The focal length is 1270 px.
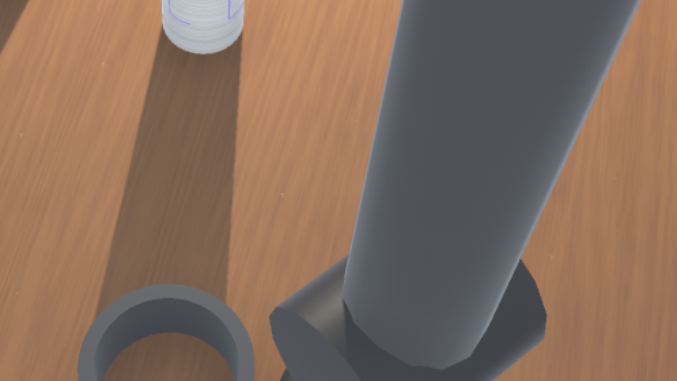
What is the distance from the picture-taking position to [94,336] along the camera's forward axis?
670mm

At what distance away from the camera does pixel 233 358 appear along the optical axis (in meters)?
0.699

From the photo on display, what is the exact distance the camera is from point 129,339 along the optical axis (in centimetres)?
71.4

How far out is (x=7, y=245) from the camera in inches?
29.25

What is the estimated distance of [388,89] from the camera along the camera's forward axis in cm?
39.7

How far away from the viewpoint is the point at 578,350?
2.445ft

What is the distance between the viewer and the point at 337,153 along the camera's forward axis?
0.795 metres

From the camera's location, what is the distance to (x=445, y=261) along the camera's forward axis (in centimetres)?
44.0

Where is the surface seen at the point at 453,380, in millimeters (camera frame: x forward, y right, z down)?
(536, 48, 79)

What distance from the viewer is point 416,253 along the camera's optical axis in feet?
1.453
